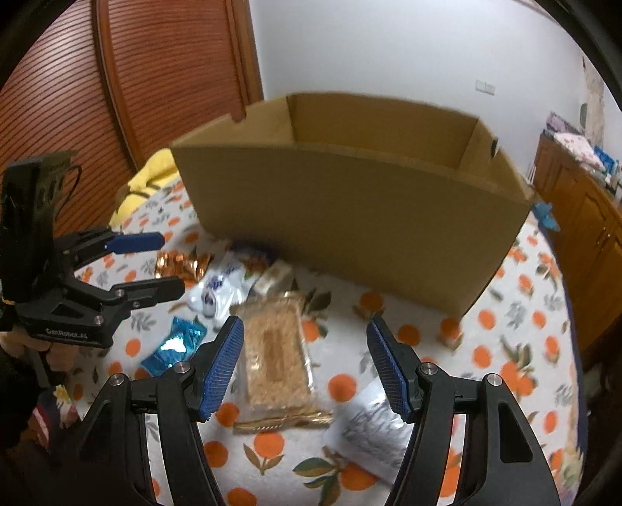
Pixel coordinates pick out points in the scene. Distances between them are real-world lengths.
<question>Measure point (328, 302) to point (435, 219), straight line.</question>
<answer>About 11.3 cm</answer>
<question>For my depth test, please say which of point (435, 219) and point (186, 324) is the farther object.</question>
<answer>Point (186, 324)</answer>
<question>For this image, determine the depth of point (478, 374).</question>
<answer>About 13.5 cm</answer>
